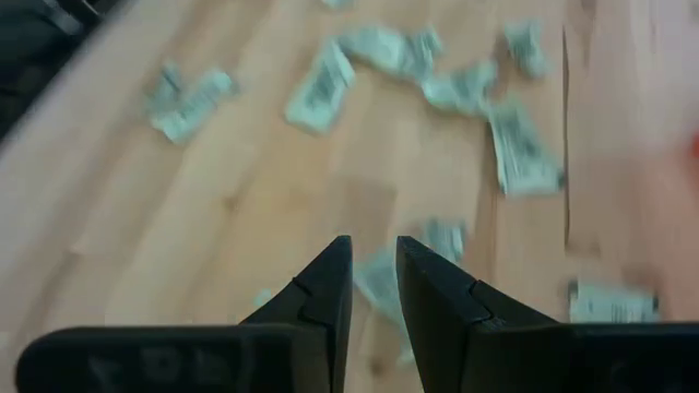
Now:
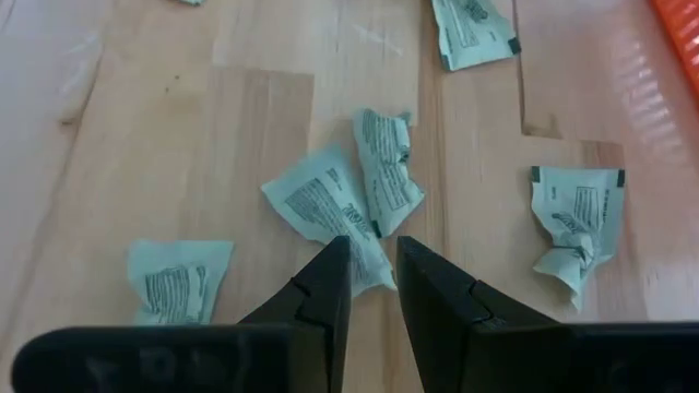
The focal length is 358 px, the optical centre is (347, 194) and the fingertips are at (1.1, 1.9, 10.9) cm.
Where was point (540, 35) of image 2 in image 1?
[587, 172]
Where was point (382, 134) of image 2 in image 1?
[442, 240]
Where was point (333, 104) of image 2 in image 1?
[409, 211]
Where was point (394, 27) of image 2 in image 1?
[462, 157]
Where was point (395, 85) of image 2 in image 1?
[458, 202]
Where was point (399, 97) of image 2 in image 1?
[460, 212]
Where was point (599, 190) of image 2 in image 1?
[634, 312]
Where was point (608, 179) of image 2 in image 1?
[644, 302]
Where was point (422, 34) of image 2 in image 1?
[484, 164]
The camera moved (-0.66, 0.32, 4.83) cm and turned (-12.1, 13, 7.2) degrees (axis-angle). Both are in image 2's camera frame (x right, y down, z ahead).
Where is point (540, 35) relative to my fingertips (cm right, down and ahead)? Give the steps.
Same point in image 1: (587, 172)
Lens distortion: small
Corrected for the turn = (587, 172) rotated by (12.1, -13, -7.2) degrees = (482, 77)
Shift in x = 482 - 540 = -58 px
Pixels from centre = 482 - 347 = 135 px
Depth = (focal length * move right - pixels from centre * move ahead) / shift = (358 * (-0.66) - 135 * 4.83) / (-58) = (-236.28 - 652.05) / (-58) = -888.33 / (-58) = 15.3 cm
Right of the camera ~ 8.4 cm
Down from the camera ~ -6.9 cm
Offset = (right, down, depth) - fingertips = (8.4, -6.9, 15.3) - (1.1, 1.9, 10.9) = (7.3, -8.8, 4.4) cm
Between the fingers? no
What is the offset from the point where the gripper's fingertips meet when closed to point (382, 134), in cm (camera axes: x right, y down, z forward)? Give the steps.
Same point in image 1: (442, 240)
Lens distortion: small
Corrected for the turn = (442, 240) rotated by (12.1, -13, -7.2) degrees = (359, 157)
Shift in x = 359 - 382 = -23 px
Pixels from centre = 359 - 347 = 12 px
Depth = (focal length * move right - pixels from centre * move ahead) / shift = (358 * (-0.66) - 12 * 4.83) / (-23) = (-236.28 - 57.96) / (-23) = -294.24 / (-23) = 12.8 cm
Right of the camera = (x - centre x) * depth / focal length = (382 - 347) * 12.8 / 358 = 1.3 cm
Down from the camera = (y - centre y) * depth / focal length = (134 - 194) * 12.8 / 358 = -2.1 cm
Offset = (right, down, depth) - fingertips = (1.3, -2.1, 12.8) - (1.1, 1.9, 10.9) = (0.2, -4.0, 1.9) cm
Between the fingers? no
